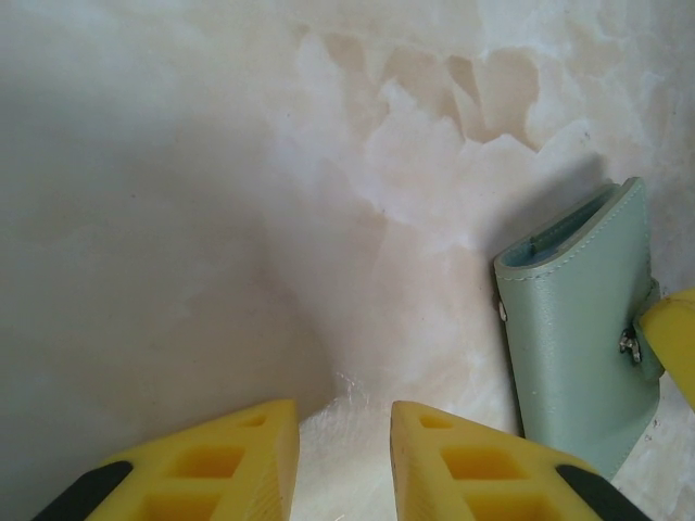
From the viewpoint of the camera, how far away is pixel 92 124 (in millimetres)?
66

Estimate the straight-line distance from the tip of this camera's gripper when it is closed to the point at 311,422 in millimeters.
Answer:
9

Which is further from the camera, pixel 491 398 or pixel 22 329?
pixel 491 398

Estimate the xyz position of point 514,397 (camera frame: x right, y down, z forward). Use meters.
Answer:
(0.059, 0.045, 0.144)

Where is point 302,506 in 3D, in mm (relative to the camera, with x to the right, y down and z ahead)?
(-9, 57, 99)

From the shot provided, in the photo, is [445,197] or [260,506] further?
[445,197]

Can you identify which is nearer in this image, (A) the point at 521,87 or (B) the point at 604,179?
(A) the point at 521,87

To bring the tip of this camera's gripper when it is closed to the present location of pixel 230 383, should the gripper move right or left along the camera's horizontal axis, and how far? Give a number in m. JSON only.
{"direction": "left", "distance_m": 0.023}

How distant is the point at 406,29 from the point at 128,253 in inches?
3.05

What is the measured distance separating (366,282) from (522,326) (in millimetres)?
52

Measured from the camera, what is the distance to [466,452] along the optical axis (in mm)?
70

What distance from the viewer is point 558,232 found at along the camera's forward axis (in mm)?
136

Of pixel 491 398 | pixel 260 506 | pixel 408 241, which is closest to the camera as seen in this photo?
pixel 260 506

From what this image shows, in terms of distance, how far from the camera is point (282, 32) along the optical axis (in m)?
0.08

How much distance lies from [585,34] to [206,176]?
13.6 cm

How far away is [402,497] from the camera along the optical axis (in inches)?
3.09

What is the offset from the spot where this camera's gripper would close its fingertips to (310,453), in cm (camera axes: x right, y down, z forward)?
(-0.8, 0.9, 0.5)

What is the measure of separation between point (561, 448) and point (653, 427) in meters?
0.13

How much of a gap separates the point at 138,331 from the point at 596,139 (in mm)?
160

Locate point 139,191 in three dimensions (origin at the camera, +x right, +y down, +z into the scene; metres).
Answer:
(-0.034, -0.012, 0.071)

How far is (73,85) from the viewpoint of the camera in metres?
0.06

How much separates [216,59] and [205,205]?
0.085ft

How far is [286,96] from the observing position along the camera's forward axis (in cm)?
8.3

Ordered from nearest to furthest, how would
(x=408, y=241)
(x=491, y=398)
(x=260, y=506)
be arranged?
1. (x=260, y=506)
2. (x=408, y=241)
3. (x=491, y=398)

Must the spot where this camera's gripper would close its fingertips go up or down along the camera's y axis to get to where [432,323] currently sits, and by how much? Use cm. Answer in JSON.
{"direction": "up", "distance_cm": 1.8}

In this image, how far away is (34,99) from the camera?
61 mm

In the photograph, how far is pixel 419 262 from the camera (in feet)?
0.36
